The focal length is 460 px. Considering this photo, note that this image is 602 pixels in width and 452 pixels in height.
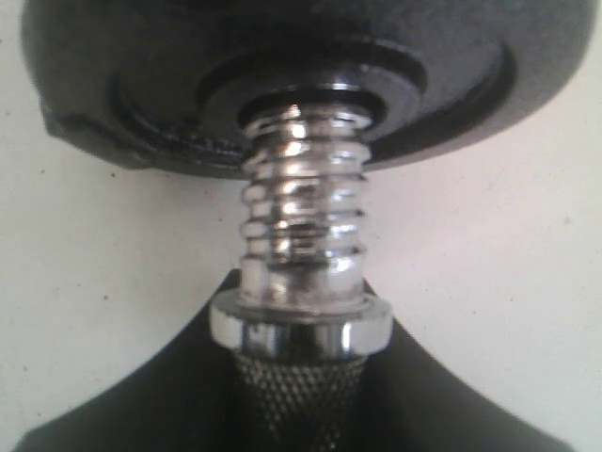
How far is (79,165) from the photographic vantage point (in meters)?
0.136

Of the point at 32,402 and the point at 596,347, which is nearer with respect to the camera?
the point at 32,402

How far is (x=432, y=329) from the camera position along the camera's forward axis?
6.72 inches

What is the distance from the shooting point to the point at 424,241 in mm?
173

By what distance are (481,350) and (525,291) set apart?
31 millimetres

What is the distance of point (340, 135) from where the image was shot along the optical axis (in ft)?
0.279

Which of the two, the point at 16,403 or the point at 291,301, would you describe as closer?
the point at 291,301

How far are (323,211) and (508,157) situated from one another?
0.135 meters

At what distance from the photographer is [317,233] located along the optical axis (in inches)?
3.25

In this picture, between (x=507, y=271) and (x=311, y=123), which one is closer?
(x=311, y=123)

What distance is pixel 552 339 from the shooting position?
19.0cm

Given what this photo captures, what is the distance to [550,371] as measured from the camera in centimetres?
18.8

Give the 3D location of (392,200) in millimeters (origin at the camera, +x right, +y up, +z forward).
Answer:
(34, 3, 169)

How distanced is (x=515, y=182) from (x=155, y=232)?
0.464ft

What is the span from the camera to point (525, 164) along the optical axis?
19.2 cm

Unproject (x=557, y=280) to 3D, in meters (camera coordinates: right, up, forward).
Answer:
(0.106, -0.030, 0.193)

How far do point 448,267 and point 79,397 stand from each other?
129mm

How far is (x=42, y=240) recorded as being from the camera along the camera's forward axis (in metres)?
0.128

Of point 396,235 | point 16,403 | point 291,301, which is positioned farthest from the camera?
point 396,235

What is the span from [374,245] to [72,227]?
0.097 m

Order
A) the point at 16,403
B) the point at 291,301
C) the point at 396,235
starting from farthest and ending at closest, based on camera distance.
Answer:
the point at 396,235 → the point at 16,403 → the point at 291,301

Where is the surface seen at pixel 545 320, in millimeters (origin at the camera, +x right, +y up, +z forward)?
(99, -46, 189)
